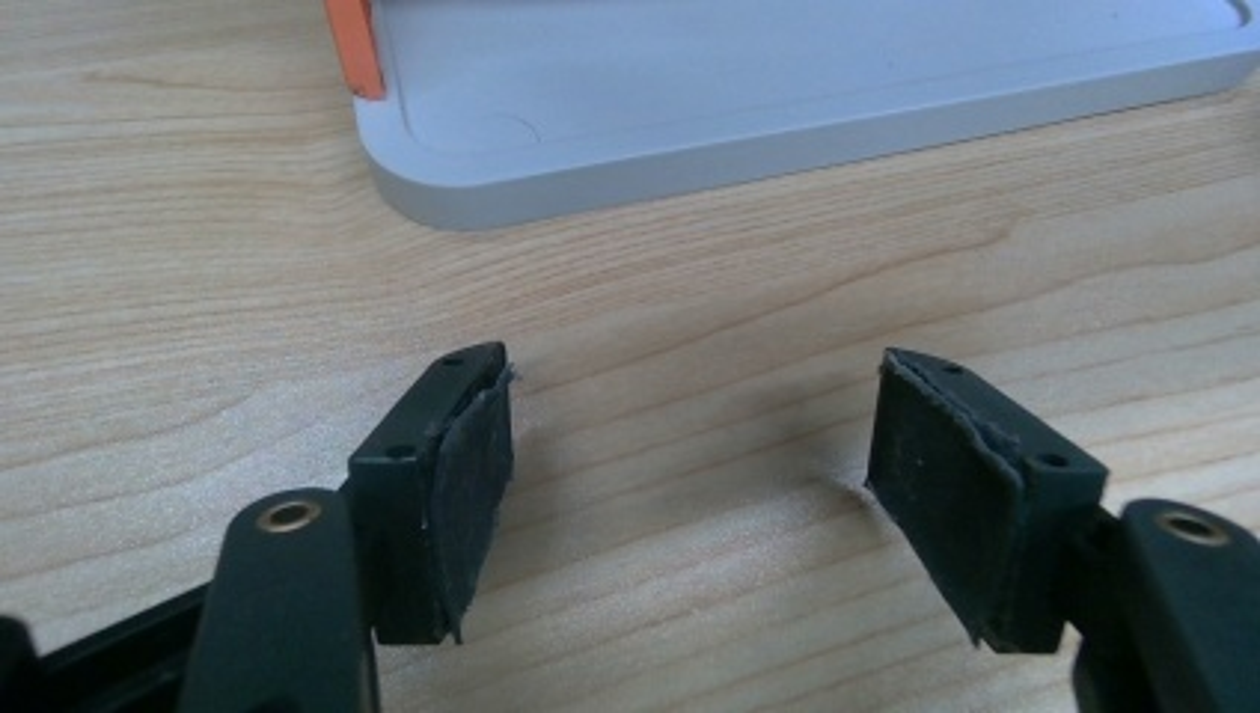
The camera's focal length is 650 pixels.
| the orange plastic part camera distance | 5.1 inches. |
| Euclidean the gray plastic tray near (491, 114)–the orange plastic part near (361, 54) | 1.1 inches. |
